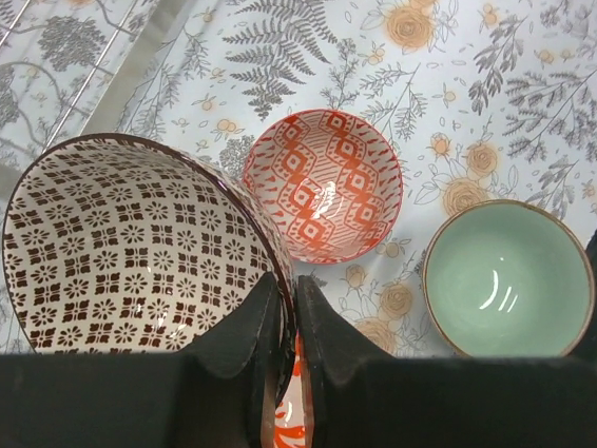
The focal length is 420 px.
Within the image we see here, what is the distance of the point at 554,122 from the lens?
1.231 feet

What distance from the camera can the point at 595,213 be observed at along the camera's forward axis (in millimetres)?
361

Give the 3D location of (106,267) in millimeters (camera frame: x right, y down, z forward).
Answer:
(-86, 19, 182)

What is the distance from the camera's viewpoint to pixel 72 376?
0.032 metres

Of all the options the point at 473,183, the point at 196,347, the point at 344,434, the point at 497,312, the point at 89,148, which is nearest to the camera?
the point at 344,434

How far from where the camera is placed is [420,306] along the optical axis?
13.60 inches

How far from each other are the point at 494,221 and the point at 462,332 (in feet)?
0.294

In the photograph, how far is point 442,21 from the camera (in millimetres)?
392

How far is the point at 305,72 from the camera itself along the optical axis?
38.1cm

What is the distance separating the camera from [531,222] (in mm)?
302

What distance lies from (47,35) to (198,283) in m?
0.341

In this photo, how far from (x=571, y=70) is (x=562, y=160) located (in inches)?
3.49

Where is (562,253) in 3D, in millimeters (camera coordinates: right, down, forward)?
(192, 22, 300)

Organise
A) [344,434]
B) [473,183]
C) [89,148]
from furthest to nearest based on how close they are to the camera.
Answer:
[473,183] > [89,148] > [344,434]

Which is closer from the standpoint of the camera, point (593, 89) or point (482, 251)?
point (482, 251)

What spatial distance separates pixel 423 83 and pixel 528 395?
38.8 centimetres

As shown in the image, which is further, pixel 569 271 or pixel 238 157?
pixel 238 157

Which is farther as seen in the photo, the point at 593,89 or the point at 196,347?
the point at 593,89

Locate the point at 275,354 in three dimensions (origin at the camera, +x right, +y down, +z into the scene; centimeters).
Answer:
(-0.6, 3.6, 11.3)

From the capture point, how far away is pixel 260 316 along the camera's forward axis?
10.0 cm

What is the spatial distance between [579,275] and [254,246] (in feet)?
0.818

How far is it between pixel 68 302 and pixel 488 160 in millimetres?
343

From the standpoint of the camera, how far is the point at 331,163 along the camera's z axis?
1.152ft
